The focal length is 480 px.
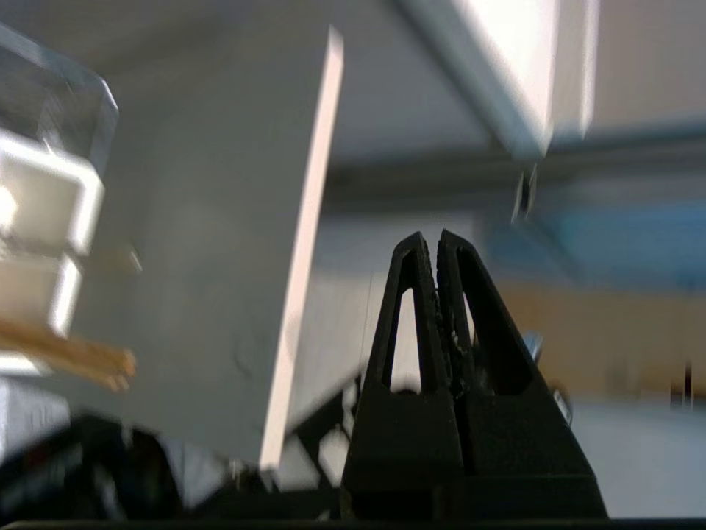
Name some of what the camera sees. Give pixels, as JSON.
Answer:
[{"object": "caddy", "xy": [11, 251]}]

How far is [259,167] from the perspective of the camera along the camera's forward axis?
0.36m

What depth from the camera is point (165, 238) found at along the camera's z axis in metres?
0.41

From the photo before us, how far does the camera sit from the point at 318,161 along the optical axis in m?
0.35

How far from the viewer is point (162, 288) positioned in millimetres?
397

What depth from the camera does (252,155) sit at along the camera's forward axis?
373 mm

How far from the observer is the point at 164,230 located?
412mm
